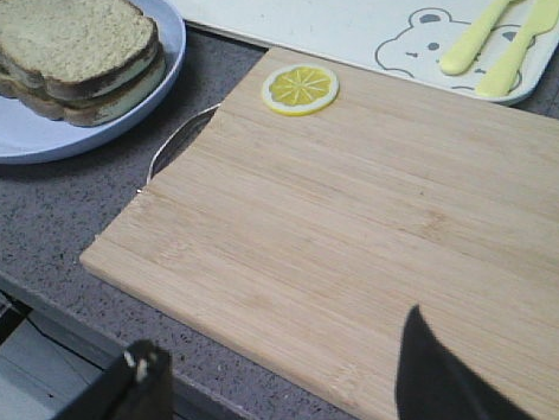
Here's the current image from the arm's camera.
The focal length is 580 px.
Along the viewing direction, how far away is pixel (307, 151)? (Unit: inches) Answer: Pixel (307, 151) sits about 15.9 in away.
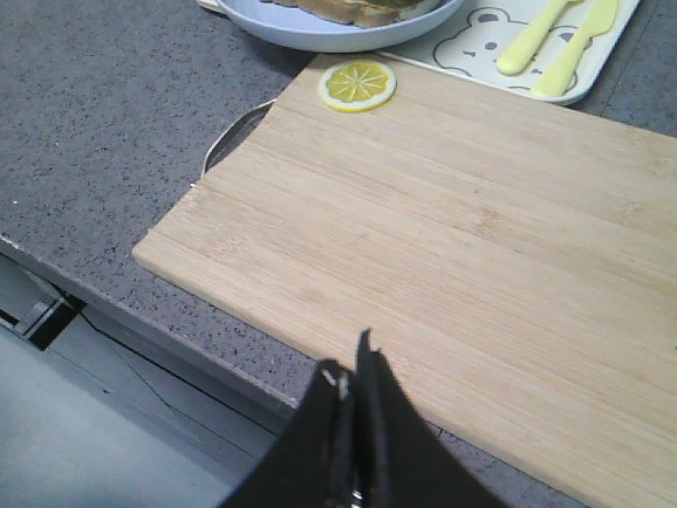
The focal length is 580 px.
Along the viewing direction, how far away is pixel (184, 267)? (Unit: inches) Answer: Pixel (184, 267) sits about 13.9 in away.
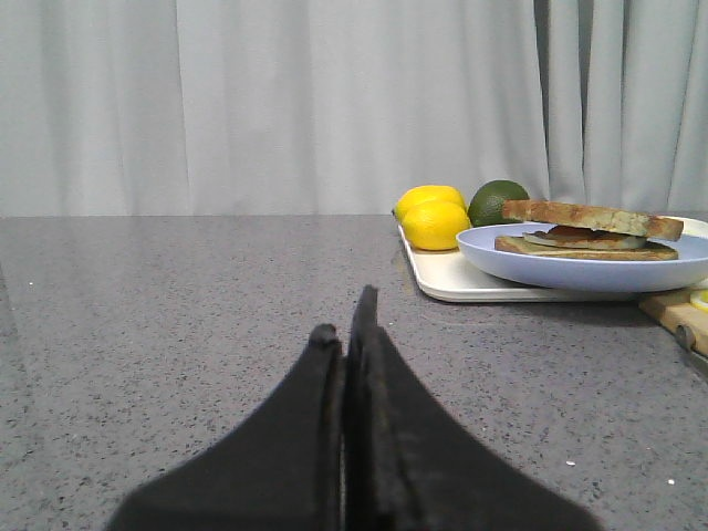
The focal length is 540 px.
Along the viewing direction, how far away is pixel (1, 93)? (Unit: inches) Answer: Pixel (1, 93) sits about 29.2 in away.
